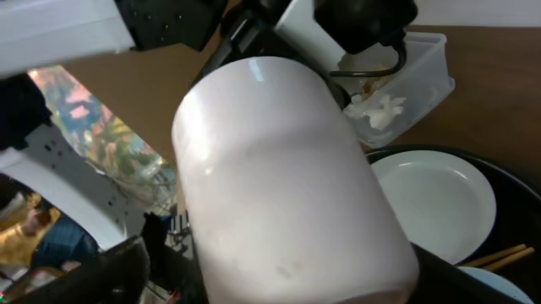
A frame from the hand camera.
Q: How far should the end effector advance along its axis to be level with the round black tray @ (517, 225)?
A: About 16.5 centimeters, forward only.
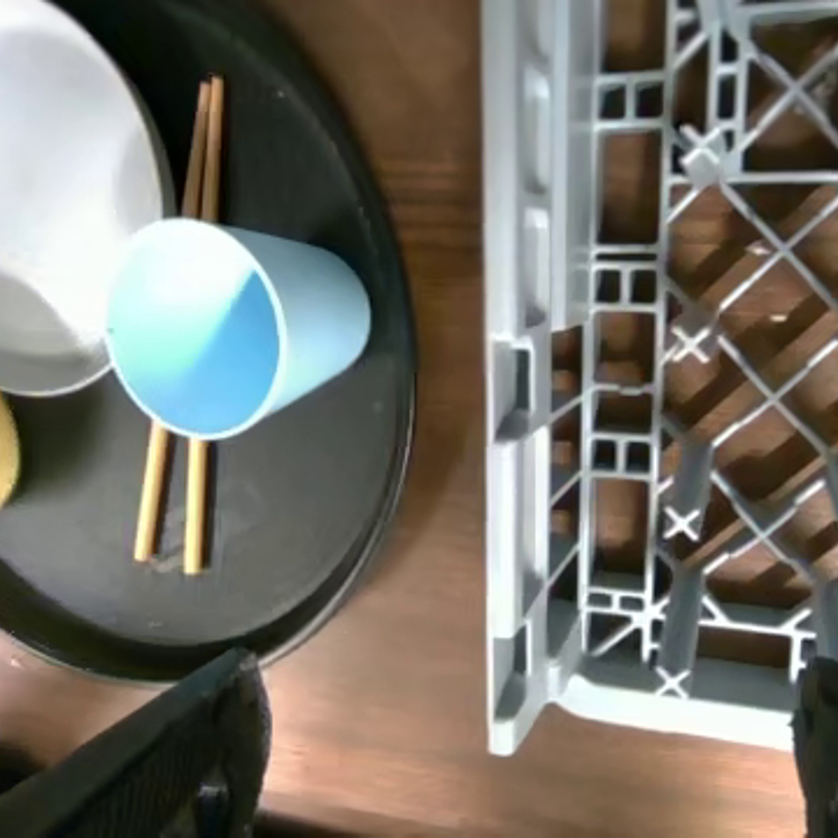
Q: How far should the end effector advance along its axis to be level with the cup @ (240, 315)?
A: About 23.7 centimeters, forward only.
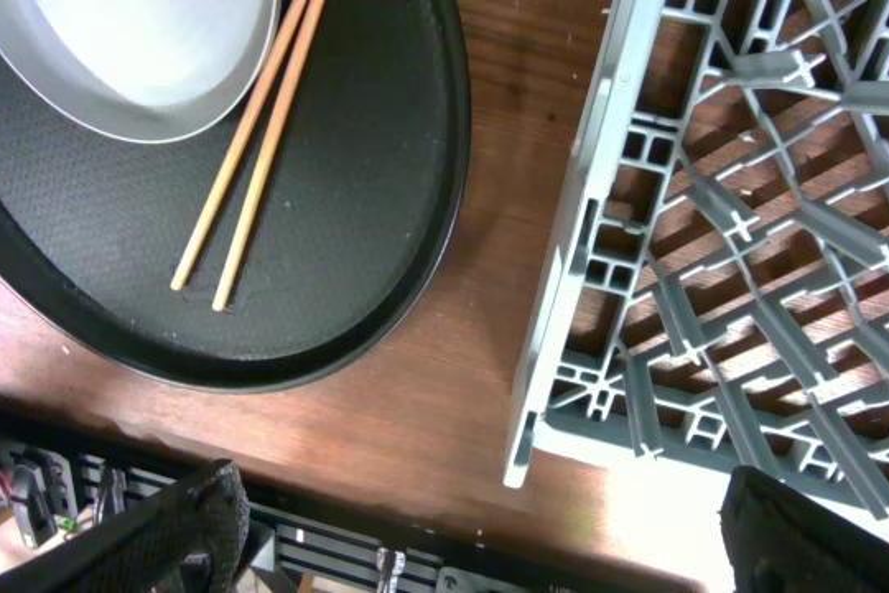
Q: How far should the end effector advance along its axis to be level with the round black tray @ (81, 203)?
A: About 27.0 centimeters, forward only.
